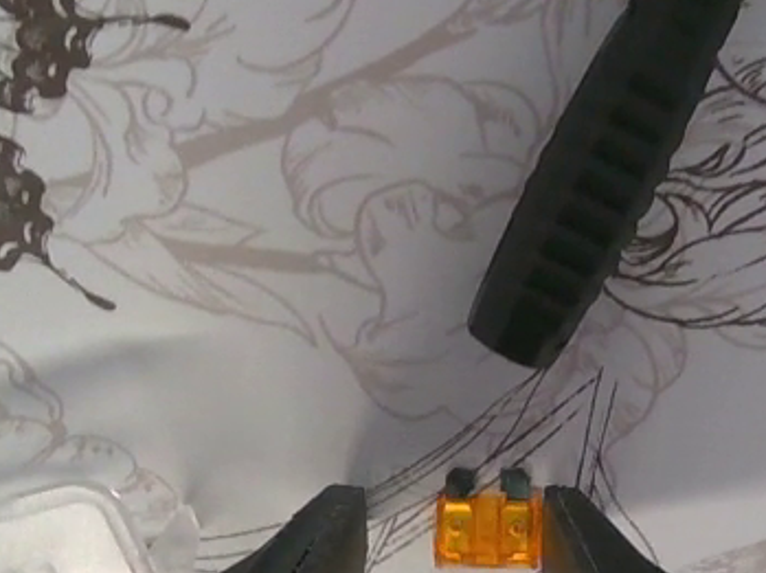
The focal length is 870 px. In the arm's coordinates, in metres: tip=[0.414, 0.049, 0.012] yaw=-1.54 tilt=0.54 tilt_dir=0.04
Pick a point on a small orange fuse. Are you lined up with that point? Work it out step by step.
Small orange fuse: pixel (490, 530)
Spot straight below the gripper: (428, 504)
Error right in the picture ~ 0.011 m
Error up in the picture ~ -0.004 m
Picture right, in the arm's axes = (cos(yaw), sin(yaw)) = (cos(-1.54), sin(-1.54)) = (0.031, -1.000)
Picture up, in the arm's axes = (-sin(yaw), cos(yaw)) = (1.000, 0.031)
Move = error right * picture right + error up * picture up = 0.011 * (0.031, -1.000) + (-0.004) * (1.000, 0.031) = (-0.004, -0.011) m
New position = tip + move = (0.414, 0.049) + (-0.004, -0.011) = (0.410, 0.038) m
Distance to move = sqrt((-0.004)**2 + (-0.011)**2) = 0.012 m
Lined up (within 0.02 m)? 0.012 < 0.02, so yes
